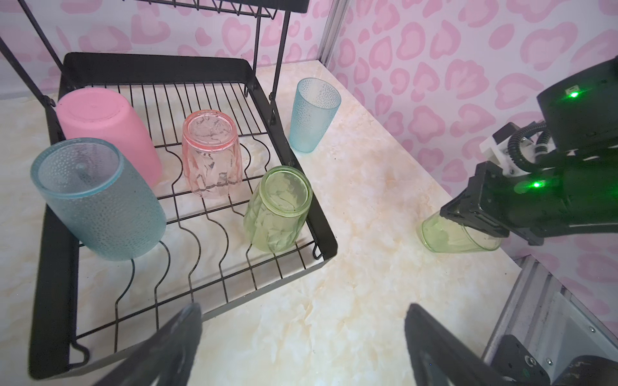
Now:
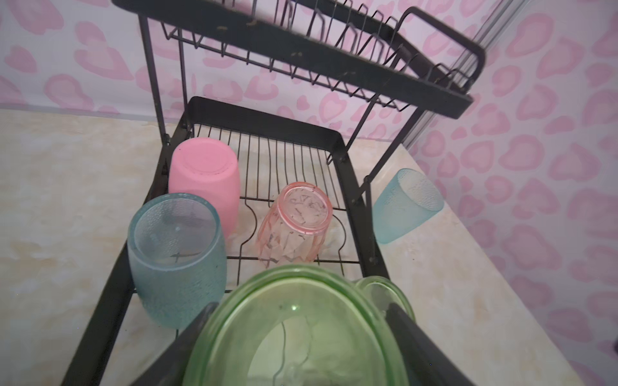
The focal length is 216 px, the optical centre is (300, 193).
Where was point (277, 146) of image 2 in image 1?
[187, 90]
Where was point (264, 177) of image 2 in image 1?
[180, 123]
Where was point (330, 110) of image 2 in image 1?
[235, 39]
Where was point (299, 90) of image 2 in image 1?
[193, 22]
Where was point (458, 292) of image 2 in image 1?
[373, 173]
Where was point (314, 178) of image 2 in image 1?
[232, 113]
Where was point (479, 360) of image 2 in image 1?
[388, 213]
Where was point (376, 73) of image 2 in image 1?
out of view
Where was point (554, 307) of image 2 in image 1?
[444, 164]
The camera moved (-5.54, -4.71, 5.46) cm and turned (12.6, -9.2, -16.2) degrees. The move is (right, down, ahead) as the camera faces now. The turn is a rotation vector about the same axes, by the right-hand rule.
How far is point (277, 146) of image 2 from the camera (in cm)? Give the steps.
Match in image 1: (187, 90)
Lens distortion: small, but non-square pixels can throw off triangulation
Estimated depth ≈ 44.6 cm
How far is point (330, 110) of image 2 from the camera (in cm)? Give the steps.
Match in image 1: (235, 39)
Lens distortion: small, but non-square pixels can throw off triangulation
Estimated depth ≈ 53.8 cm
